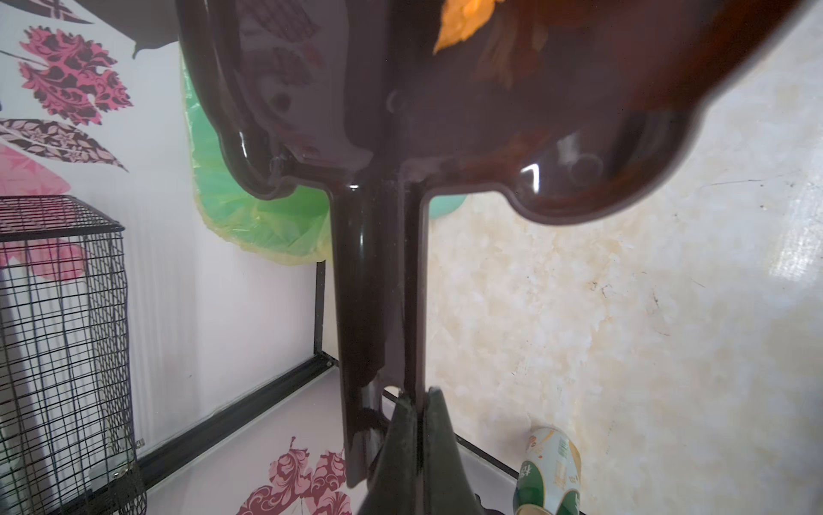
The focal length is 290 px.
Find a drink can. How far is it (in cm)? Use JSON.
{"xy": [547, 490], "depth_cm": 30.9}
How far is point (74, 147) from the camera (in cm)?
31.7
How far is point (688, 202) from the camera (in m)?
0.290
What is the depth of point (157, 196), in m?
0.383
